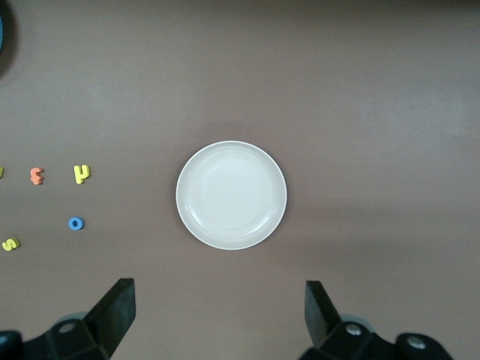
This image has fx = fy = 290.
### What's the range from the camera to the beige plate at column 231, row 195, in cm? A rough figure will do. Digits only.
54

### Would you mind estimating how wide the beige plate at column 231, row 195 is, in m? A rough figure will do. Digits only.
0.20

